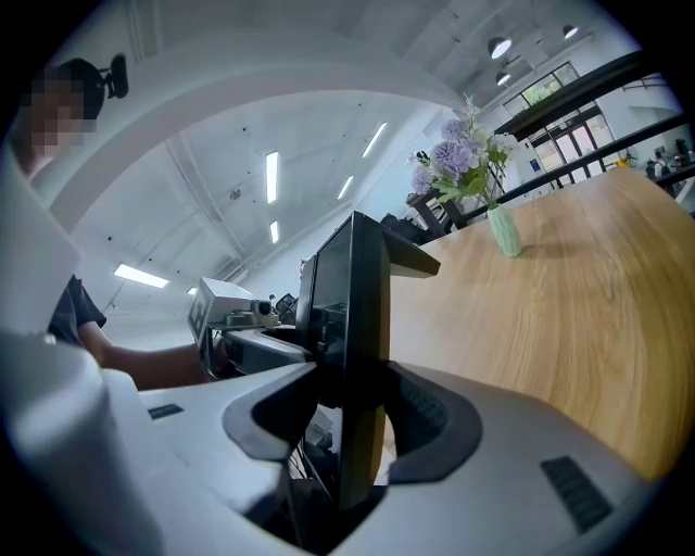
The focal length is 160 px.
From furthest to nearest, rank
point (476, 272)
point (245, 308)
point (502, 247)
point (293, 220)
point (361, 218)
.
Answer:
1. point (293, 220)
2. point (476, 272)
3. point (502, 247)
4. point (245, 308)
5. point (361, 218)

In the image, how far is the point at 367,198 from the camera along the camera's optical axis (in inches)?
223.96

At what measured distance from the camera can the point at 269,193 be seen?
2680mm

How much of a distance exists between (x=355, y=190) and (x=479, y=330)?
21.668 ft

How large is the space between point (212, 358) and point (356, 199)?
6.759m

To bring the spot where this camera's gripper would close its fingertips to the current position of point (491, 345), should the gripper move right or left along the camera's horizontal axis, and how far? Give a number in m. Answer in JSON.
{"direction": "right", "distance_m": 0.234}

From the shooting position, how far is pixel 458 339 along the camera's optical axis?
271 mm

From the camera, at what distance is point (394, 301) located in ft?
1.998

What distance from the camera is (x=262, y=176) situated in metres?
2.939

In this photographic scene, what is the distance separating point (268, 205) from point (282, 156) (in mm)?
1446

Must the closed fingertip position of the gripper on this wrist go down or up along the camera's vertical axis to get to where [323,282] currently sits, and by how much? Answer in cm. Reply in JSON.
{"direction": "up", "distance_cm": 5.2}

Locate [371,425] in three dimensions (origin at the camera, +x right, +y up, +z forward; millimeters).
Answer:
(13, -90, 83)

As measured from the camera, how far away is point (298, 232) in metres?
5.574

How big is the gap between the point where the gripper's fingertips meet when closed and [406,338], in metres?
0.332

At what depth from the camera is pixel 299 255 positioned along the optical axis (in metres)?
5.397

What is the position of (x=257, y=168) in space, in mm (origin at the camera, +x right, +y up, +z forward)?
(-1877, 2285, 2673)

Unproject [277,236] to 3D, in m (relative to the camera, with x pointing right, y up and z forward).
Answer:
(-2.200, 1.370, 4.588)

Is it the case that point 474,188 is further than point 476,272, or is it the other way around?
point 476,272

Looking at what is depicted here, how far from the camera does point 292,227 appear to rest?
535.4 centimetres

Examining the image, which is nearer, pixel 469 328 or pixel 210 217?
pixel 469 328

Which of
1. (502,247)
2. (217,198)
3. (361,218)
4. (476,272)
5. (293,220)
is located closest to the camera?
(361,218)

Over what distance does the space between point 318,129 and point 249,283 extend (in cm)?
471.4

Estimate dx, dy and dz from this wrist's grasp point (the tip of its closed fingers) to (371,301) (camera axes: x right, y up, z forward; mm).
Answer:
(19, 41, -11)

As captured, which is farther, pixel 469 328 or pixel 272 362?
pixel 469 328

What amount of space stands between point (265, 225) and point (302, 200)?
4.553 ft

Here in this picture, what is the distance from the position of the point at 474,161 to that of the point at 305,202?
564.7cm

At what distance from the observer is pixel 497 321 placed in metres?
0.228
